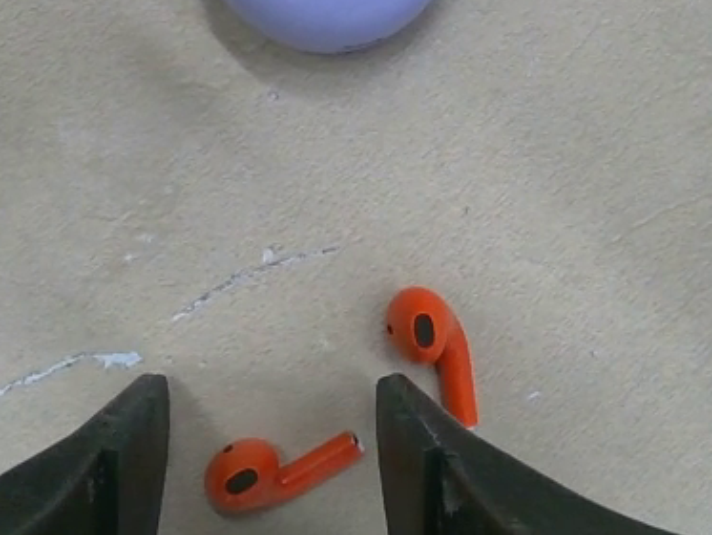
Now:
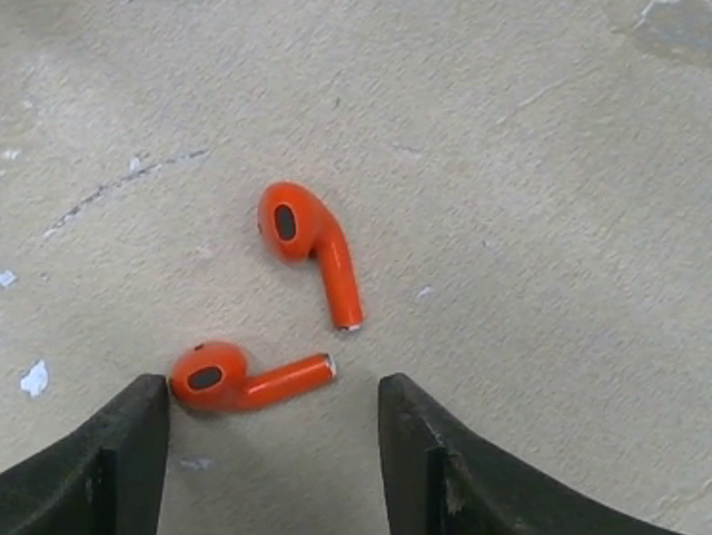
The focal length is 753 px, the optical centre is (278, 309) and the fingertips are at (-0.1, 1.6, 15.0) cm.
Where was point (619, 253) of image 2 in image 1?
out of view
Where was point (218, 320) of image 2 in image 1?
[337, 411]
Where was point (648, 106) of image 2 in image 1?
out of view
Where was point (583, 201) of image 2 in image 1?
[686, 318]
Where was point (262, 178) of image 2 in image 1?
[389, 278]
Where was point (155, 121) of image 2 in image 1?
[291, 215]
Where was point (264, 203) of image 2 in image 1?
[398, 306]
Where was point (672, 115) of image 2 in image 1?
out of view
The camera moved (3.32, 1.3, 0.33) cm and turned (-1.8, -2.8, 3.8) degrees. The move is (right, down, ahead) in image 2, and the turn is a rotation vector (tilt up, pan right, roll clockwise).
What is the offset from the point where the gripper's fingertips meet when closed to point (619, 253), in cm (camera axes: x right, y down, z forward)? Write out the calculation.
Same point in image 1: out of view, so can't triangulate
Depth by eye: about 15.4 cm
Right of the camera = (x - centre x) * depth / focal length = (619 - 278) * 15.4 / 753 = 7.0 cm
Down from the camera = (y - centre y) * depth / focal length = (253 - 309) * 15.4 / 753 = -1.1 cm
Offset = (right, down, depth) - fingertips = (7.0, -1.1, 15.4) - (-0.1, 1.6, 15.0) = (7.1, -2.7, 0.4) cm
Between the fingers? no
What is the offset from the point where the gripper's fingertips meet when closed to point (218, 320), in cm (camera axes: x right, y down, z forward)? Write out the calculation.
Same point in image 1: (337, 411)
Lens distortion: small
Corrected for the turn = (337, 411) rotated by (1.8, 2.8, -3.8) degrees = (380, 382)
Parallax in x = 380 - 218 = 162 px
Pixels from centre = 380 - 278 = 102 px
Depth = (focal length * move right - pixels from centre * move ahead) / parallax = (753 * 3.32 - 102 * 0.33) / 162 = (2499.96 - 33.66) / 162 = 2466.3 / 162 = 15.2 cm
Right of the camera = (x - centre x) * depth / focal length = (218 - 278) * 15.2 / 753 = -1.2 cm
Down from the camera = (y - centre y) * depth / focal length = (320 - 309) * 15.2 / 753 = 0.2 cm
Offset = (right, down, depth) - fingertips = (-1.2, 0.2, 15.2) - (-0.1, 1.6, 15.0) = (-1.1, -1.4, 0.2) cm
Between the fingers? maybe
